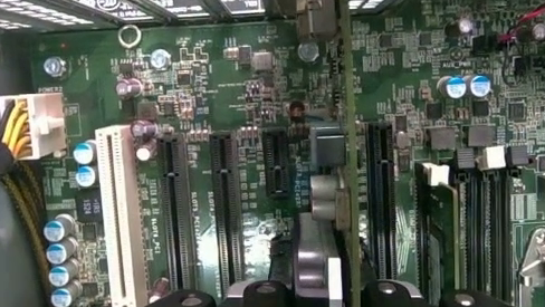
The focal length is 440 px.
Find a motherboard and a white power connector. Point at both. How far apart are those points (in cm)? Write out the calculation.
Motherboard: pixel (504, 179), depth ≈ 16.9 cm
White power connector: pixel (45, 106), depth ≈ 16.0 cm
Difference across the image ≈ 17.5 cm
Depth difference = 16.9 − 16.0 = 0.9 cm
Straight-line distance = √(difference across the image² + depth difference²) = √(17.5² + 0.9²) = 17.5 cm
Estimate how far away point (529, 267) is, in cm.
18.1
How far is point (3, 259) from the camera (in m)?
0.16
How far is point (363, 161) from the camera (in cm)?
17.6
